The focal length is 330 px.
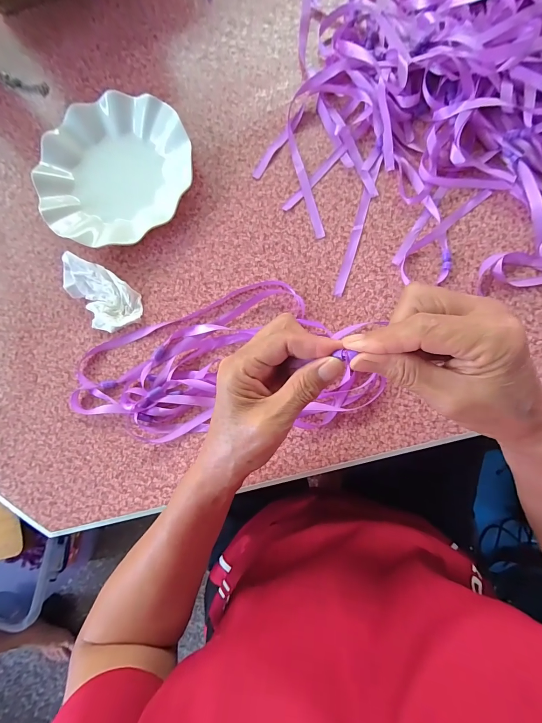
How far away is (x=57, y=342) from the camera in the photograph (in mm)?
379

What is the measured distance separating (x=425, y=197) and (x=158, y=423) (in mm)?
381

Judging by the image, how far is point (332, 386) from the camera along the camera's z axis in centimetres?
34.6

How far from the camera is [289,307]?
36.1 centimetres

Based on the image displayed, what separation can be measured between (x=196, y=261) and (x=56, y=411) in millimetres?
233

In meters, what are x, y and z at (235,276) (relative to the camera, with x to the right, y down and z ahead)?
(-0.040, -0.096, 0.371)

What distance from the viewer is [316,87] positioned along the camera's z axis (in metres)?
0.37

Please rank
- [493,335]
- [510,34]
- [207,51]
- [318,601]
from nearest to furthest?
[493,335], [318,601], [510,34], [207,51]

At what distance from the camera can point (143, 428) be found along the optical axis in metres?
0.36

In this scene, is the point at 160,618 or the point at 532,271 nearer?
the point at 160,618

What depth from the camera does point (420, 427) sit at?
332 millimetres

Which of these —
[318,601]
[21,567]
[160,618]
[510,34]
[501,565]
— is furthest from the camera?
[21,567]

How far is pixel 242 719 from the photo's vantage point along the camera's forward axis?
0.18m

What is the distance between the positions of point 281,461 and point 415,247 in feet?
0.89

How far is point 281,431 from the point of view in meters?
0.22

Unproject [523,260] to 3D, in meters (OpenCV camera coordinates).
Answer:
(0.263, -0.105, 0.341)

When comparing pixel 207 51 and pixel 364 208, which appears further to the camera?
pixel 207 51

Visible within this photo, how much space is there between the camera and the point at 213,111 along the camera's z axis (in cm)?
39.6

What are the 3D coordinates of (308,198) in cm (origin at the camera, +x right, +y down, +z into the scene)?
(4.3, -18.5, 37.3)

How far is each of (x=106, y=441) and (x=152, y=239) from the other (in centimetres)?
23.6

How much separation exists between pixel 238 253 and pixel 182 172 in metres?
0.12

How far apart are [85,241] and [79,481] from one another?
0.27 metres

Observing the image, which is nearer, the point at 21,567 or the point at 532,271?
the point at 532,271
